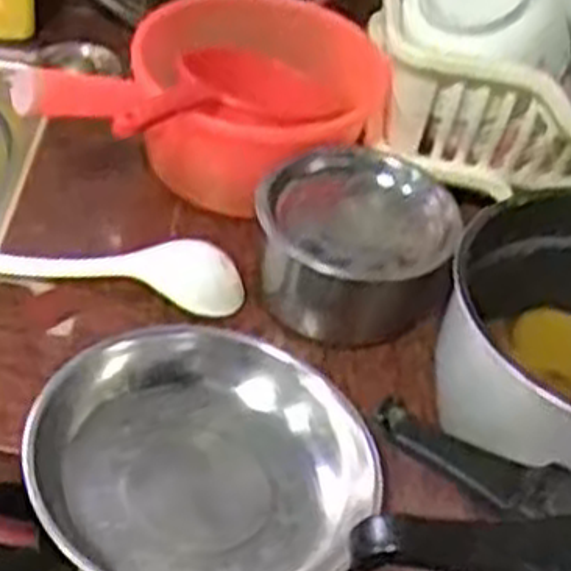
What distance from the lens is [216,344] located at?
0.812 m

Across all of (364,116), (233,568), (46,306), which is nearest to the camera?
(233,568)

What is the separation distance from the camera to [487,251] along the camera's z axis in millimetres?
860

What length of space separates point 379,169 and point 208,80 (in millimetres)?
164

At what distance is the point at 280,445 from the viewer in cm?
76.8

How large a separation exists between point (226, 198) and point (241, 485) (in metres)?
0.304

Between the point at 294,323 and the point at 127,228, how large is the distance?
0.193 m

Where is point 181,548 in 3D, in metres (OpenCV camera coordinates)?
(-0.068, 0.173, 0.731)

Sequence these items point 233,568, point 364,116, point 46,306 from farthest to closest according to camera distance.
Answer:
point 364,116, point 46,306, point 233,568

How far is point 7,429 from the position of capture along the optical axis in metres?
0.763

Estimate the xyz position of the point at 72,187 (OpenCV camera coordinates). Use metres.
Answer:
(-0.190, -0.087, 1.003)

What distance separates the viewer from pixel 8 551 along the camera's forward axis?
1.316 m

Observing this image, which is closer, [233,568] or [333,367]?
[233,568]

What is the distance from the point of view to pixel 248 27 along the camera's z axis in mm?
963

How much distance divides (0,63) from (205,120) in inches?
12.19

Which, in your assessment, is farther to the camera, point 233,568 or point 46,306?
point 46,306

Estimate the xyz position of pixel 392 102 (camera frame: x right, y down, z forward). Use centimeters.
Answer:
(9.0, -15.6, 99.5)

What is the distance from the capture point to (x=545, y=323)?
0.899m

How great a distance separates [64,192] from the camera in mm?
1010

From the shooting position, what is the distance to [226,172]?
3.150 ft

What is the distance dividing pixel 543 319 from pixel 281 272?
0.205 metres

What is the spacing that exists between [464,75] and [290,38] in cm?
14.7

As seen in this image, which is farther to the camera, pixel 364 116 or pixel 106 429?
pixel 364 116
